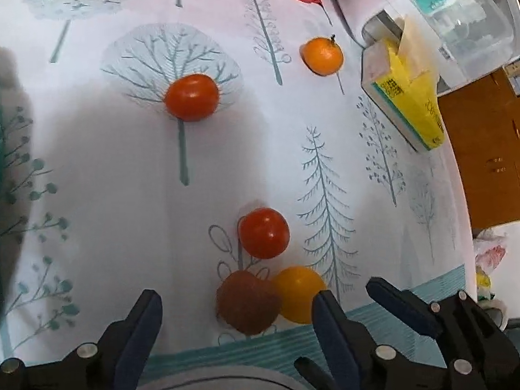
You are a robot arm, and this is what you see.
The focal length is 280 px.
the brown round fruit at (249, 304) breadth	3.2 centimetres
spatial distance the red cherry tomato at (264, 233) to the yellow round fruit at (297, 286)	3.4 centimetres
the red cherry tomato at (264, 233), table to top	2.4 centimetres
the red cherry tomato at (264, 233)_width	2.7 centimetres
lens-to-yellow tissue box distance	26.9 centimetres
